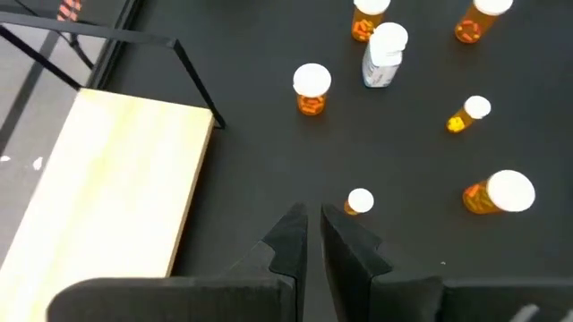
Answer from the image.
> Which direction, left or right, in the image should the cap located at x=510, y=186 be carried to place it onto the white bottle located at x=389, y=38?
left
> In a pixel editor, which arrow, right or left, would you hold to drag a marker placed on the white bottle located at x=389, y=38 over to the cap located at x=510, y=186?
right
